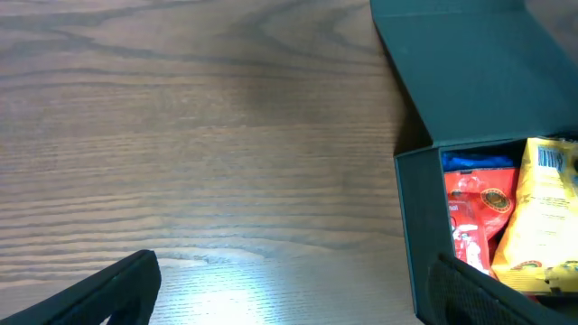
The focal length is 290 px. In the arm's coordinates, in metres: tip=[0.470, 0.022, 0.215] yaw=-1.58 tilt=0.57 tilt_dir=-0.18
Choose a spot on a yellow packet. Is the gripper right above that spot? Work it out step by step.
Yellow packet: pixel (535, 265)
Where the gripper would land: (266, 216)
Offset right in the image ≈ 0.262 m
Offset up in the image ≈ -0.043 m
Image right, in the arm's axes = (cos(yaw), sin(yaw)) = (cos(-1.58), sin(-1.58)) = (-0.009, -1.000)
Image up, in the arm's axes = (-sin(yaw), cos(yaw)) = (1.000, -0.009)
Move = offset right · image right + offset up · image up = 0.262 · (-0.009, -1.000) + (-0.043) · (1.000, -0.009) = (-0.045, -0.262) m
New position = tip + move = (0.470, 0.022) + (-0.045, -0.262) = (0.425, -0.240) m
Length of the move = √((-0.045)² + (-0.262)²) = 0.266 m
Lined up (within 0.02 m)? 0.266 ≥ 0.02, so no
